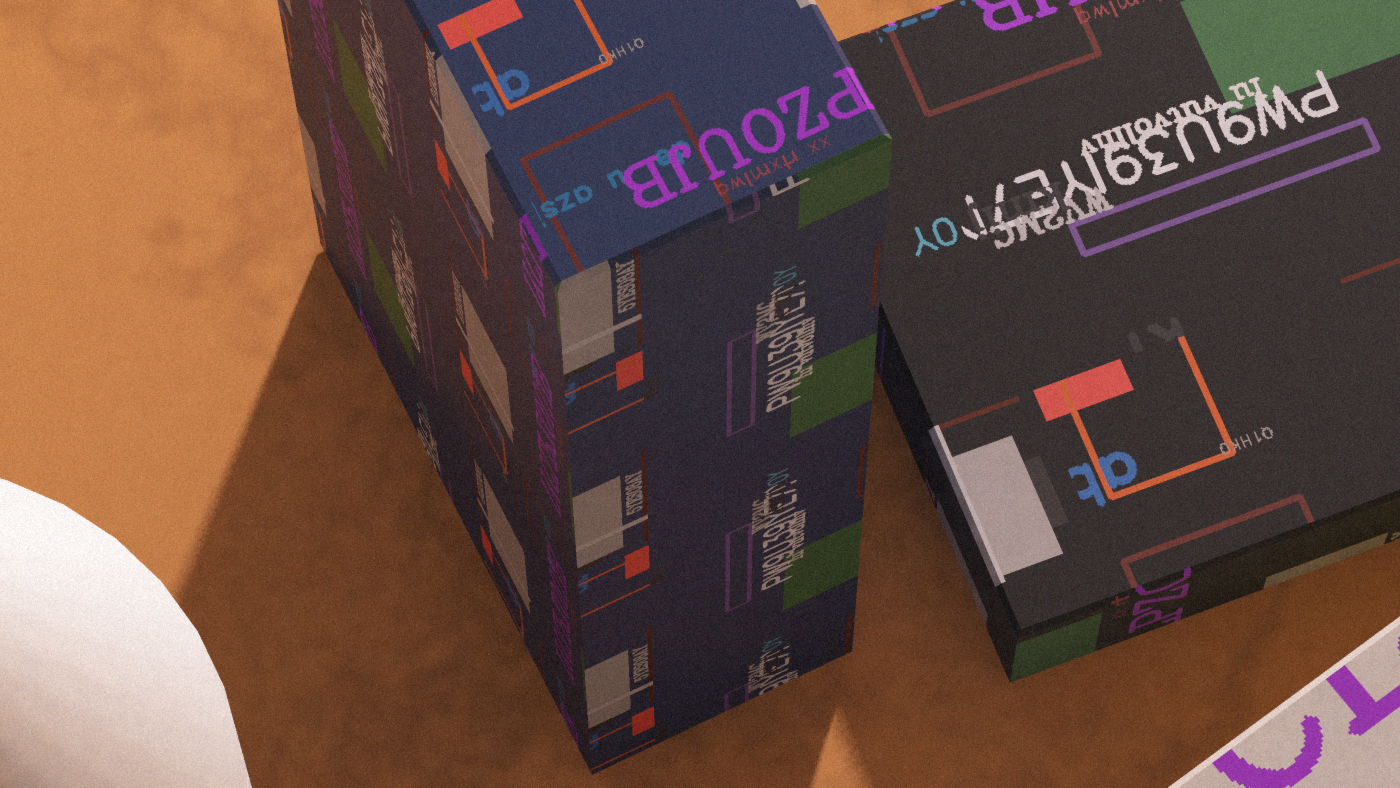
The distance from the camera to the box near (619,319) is 57.8 centimeters.
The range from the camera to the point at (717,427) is 62.4 centimeters.
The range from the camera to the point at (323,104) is 68.1 centimeters.
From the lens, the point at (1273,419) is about 72.2 centimeters away.
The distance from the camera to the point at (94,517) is 73.9 centimeters.
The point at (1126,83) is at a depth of 74.0 centimeters.
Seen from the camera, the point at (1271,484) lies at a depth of 71.9 centimeters.
